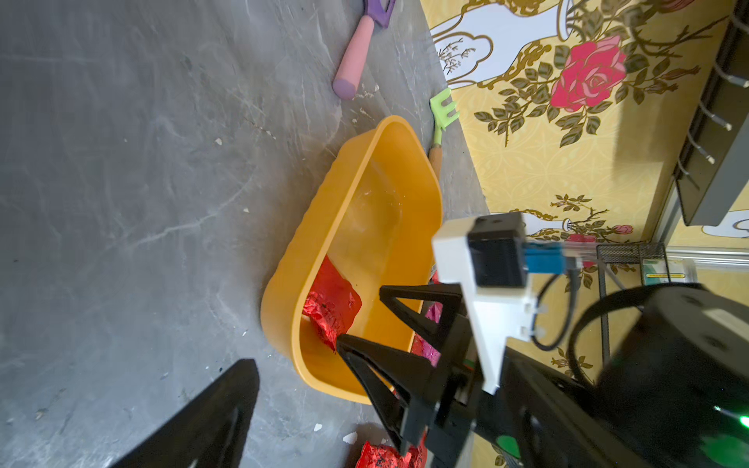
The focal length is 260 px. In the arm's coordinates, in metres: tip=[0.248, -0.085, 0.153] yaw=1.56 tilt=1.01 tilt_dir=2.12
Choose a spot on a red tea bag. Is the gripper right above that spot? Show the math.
Red tea bag: pixel (334, 301)
Going straight down, the gripper lands at: (206, 303)
Offset right in the picture ≈ 0.091 m
Offset up in the picture ≈ -0.013 m
Picture right, in the arm's axes = (cos(yaw), sin(yaw)) = (cos(1.56), sin(1.56)) = (0.011, 1.000)
Picture up, in the arm's axes = (-sin(yaw), cos(yaw)) = (-1.000, 0.011)
Move = offset right * picture right + offset up * picture up = 0.091 * (0.011, 1.000) + (-0.013) * (-1.000, 0.011) = (0.014, 0.091) m
Goal = tip + move = (0.248, -0.085) + (0.014, 0.091) = (0.262, 0.006) m
Length of the move = sqrt(0.014^2 + 0.091^2) = 0.092 m
Lined up (within 0.02 m)? 0.092 >= 0.02, so no
